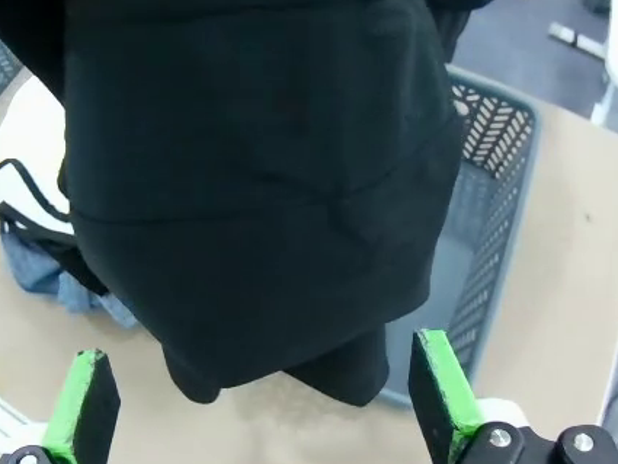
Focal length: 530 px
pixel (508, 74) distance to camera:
174 cm
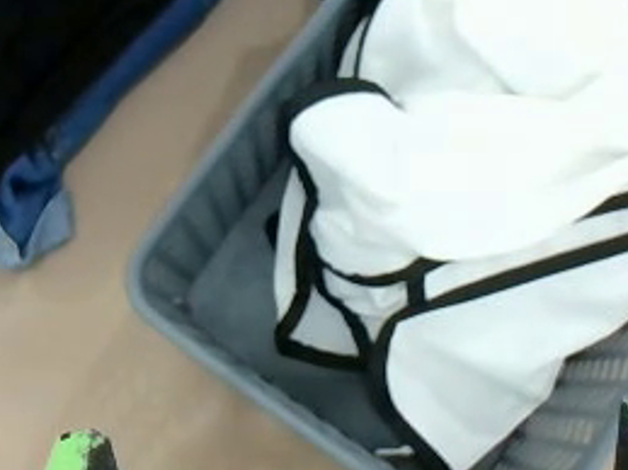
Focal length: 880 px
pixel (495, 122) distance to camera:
38 cm
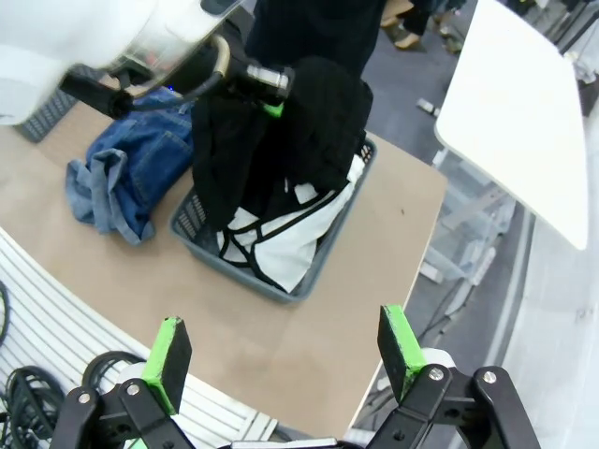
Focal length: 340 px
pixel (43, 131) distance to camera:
58 cm
